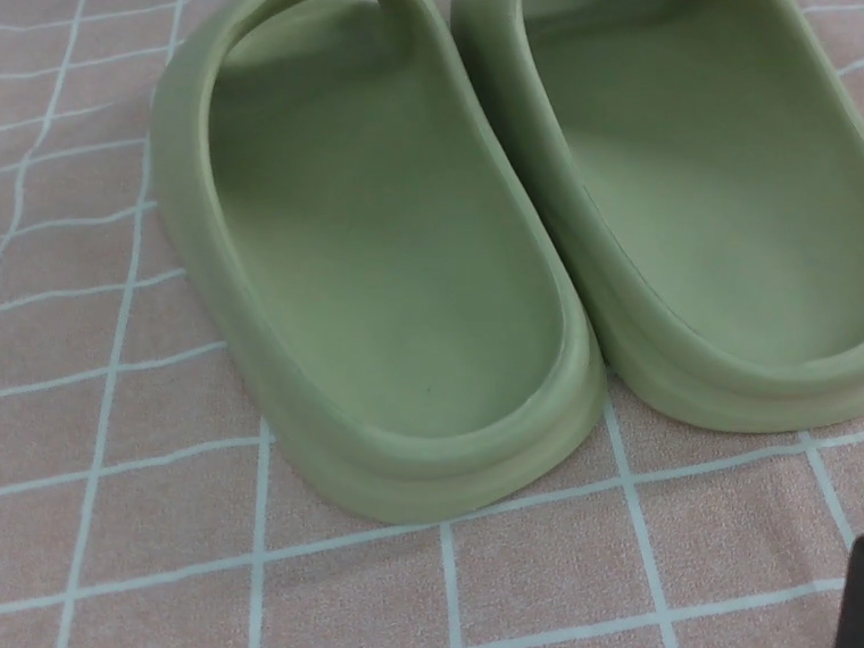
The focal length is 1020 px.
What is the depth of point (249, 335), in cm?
27.6
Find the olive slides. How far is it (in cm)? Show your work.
Pixel: (522, 202)
Endpoints: (214, 320), (515, 173)
Apparent span = √((515 − 214)² + (320 − 173)²) = 335 px
Real span ≈ 9.6 cm
Distance = focal length × real span / apparent span = 1020 × 9.6 / 335 = 29.2 cm
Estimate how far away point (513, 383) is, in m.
0.270
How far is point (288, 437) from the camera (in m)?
0.276
